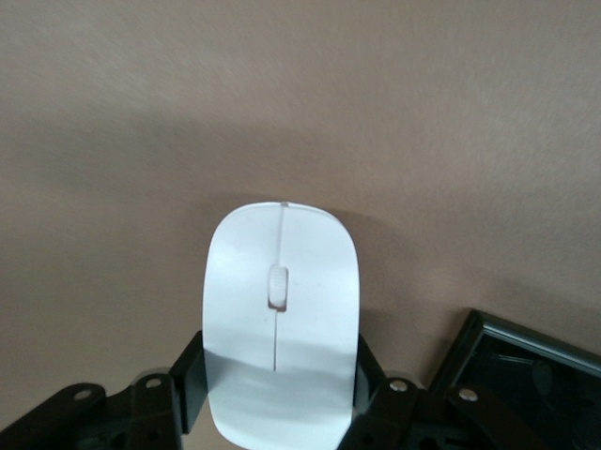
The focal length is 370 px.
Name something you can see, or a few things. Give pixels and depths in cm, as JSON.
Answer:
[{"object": "mouse", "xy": [282, 322], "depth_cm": 12.2}]

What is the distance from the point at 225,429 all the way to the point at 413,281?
97 mm

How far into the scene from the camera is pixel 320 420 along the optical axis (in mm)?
126

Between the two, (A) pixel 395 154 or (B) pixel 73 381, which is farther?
(B) pixel 73 381

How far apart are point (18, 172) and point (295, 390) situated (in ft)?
0.545

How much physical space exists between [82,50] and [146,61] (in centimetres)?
3.0

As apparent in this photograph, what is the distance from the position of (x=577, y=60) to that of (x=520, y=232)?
2.60 inches

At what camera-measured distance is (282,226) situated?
122mm

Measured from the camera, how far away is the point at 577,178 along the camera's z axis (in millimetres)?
141

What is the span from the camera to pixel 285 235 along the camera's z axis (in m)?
0.122

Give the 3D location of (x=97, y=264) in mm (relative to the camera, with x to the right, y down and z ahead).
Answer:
(-102, 18, 179)

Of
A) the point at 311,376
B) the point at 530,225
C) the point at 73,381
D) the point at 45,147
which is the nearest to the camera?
the point at 311,376

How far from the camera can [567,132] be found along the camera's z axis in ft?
0.452

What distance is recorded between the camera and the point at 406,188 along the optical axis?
0.494ft

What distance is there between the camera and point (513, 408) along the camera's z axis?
0.516 feet

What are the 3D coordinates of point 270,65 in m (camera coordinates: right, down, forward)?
(-0.013, -0.067, 0.147)

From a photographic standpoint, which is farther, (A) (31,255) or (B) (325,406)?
(A) (31,255)

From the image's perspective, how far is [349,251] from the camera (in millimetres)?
120
